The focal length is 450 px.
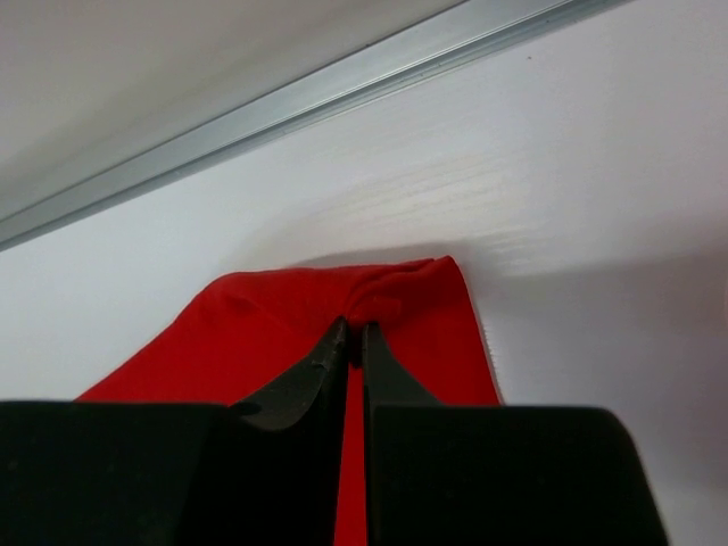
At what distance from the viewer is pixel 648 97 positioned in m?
0.162

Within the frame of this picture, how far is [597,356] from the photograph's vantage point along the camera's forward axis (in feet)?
0.556

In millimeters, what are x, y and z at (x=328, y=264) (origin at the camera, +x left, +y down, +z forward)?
(24, -3, 236)

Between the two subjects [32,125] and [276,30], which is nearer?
[276,30]

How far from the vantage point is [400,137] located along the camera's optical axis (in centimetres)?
21.5

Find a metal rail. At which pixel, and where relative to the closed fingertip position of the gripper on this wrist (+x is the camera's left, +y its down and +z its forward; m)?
[284, 107], offset (0.046, -0.113, 0.108)

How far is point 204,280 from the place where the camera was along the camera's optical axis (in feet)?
0.938

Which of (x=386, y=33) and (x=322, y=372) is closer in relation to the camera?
(x=322, y=372)

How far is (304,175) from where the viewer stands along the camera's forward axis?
246 mm

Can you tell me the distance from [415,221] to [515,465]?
18.3 centimetres

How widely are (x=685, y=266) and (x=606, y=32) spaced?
0.307 feet

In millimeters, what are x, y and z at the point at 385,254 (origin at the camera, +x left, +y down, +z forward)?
(-5, -8, 218)

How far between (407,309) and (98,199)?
30.8 cm

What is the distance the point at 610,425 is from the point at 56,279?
1.516ft

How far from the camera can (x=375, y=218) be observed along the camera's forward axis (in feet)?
0.726

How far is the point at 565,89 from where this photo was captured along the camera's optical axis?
177mm

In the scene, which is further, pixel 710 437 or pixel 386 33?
pixel 386 33

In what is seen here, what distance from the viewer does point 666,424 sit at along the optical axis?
158 millimetres
